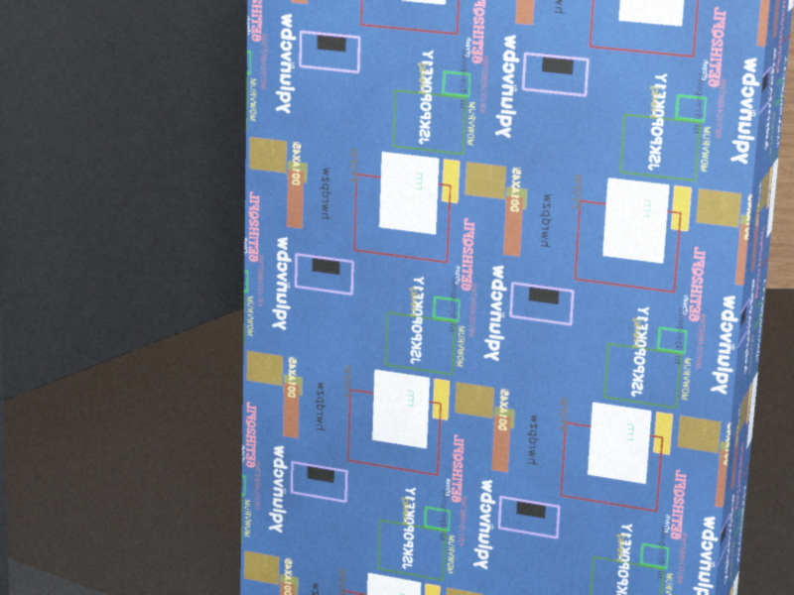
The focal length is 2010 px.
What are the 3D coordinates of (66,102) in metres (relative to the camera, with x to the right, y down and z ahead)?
(-0.126, -0.074, 0.766)

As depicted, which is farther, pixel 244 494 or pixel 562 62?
pixel 244 494

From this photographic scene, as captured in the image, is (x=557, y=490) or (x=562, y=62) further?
(x=557, y=490)

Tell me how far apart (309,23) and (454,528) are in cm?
19.3

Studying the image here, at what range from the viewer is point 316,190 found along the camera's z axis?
725 millimetres

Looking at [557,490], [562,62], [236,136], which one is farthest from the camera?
[236,136]

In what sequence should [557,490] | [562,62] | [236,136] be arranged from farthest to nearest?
[236,136], [557,490], [562,62]

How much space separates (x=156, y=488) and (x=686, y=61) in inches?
16.23

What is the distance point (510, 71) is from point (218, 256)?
8.69 inches

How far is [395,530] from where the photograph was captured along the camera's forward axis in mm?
753

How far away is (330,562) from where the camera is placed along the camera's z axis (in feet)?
2.51

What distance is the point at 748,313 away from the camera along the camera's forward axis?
0.70 m

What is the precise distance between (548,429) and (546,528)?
38mm

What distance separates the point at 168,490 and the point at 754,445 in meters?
0.31

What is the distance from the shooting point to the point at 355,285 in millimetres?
730

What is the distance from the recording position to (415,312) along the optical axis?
72.5 centimetres

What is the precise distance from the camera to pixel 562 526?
730 mm

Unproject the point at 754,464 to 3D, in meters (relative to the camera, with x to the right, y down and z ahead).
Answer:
(0.184, 0.086, 1.032)

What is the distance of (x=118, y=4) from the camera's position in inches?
30.72

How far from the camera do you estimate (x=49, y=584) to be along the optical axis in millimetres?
850

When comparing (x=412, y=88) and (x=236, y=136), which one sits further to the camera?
(x=236, y=136)

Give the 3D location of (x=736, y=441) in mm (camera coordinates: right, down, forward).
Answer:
(122, 52, 720)

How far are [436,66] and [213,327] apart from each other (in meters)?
0.54
